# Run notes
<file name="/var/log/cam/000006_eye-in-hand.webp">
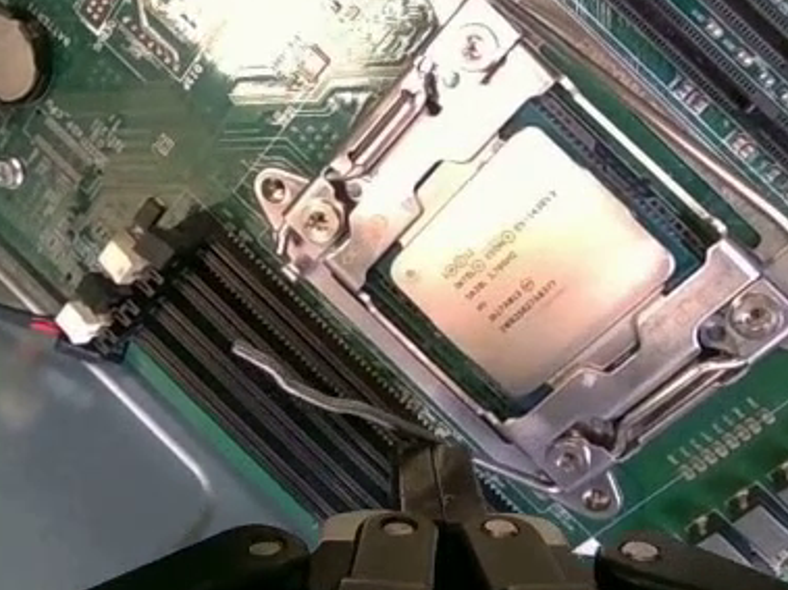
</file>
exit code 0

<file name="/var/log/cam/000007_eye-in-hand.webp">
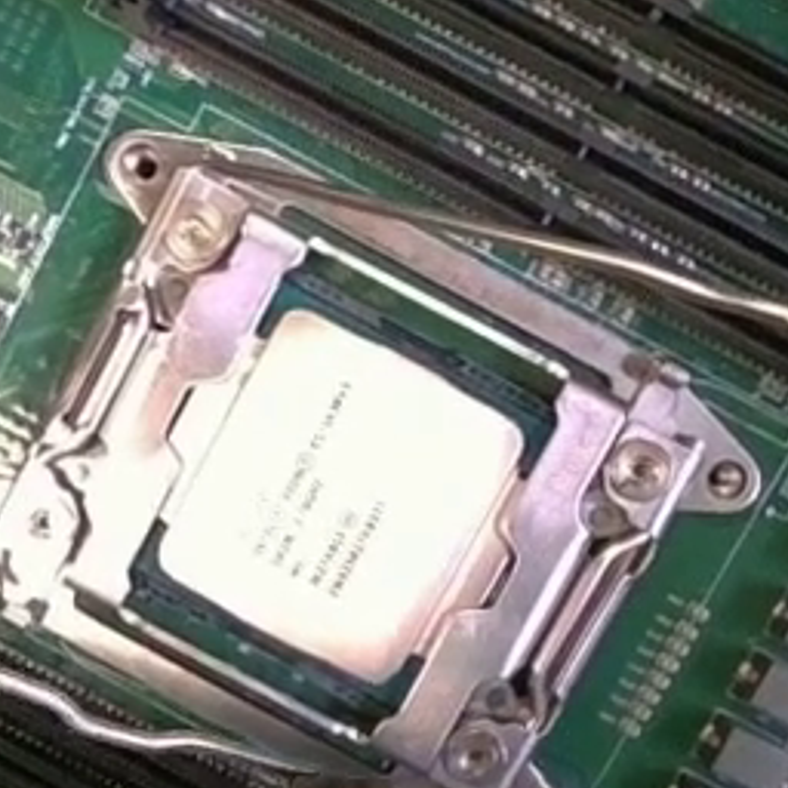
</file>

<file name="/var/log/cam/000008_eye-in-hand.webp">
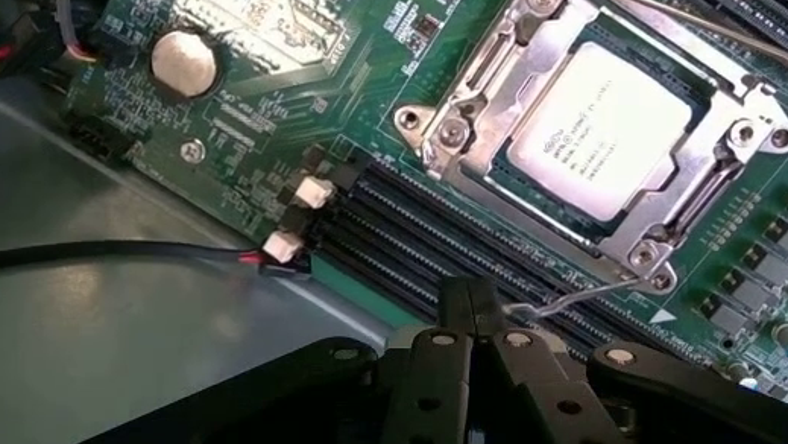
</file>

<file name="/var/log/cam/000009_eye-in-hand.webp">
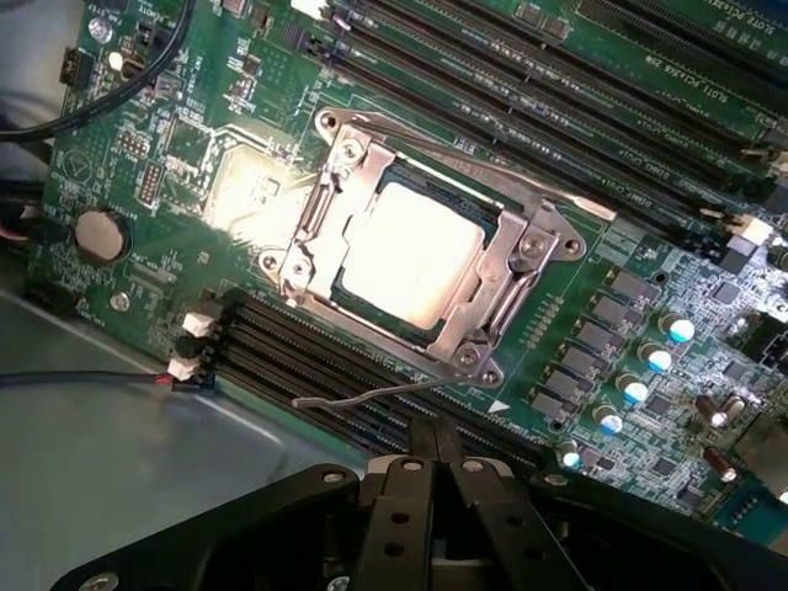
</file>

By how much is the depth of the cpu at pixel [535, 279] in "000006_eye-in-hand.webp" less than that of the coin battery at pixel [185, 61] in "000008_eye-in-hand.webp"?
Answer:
2.4 centimetres
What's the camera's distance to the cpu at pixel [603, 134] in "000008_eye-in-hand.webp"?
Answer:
17.0 centimetres
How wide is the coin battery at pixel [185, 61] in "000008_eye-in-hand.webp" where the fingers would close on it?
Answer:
2.2 centimetres
